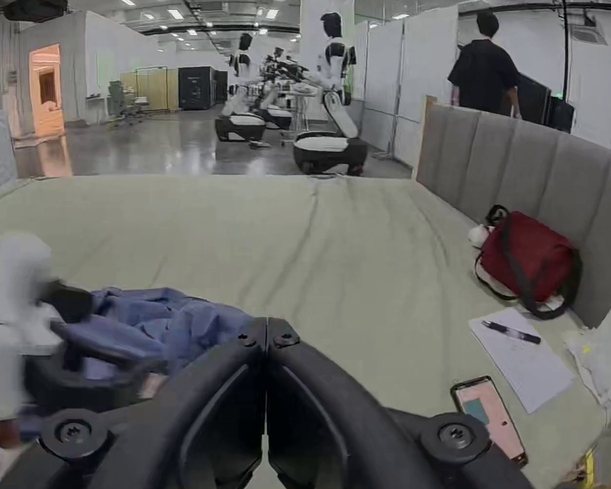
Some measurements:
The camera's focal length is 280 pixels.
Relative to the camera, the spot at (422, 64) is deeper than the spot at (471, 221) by 1.5 m.
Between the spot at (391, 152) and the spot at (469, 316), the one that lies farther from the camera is the spot at (391, 152).
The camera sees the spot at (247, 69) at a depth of 3.1 m.
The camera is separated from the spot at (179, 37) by 5.5 m.
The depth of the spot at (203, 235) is 0.6 m.
